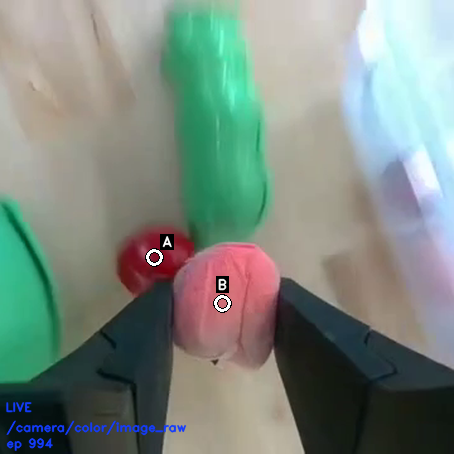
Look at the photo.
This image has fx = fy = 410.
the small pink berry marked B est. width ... 0.9 inches.
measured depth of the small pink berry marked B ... 3.7 inches.
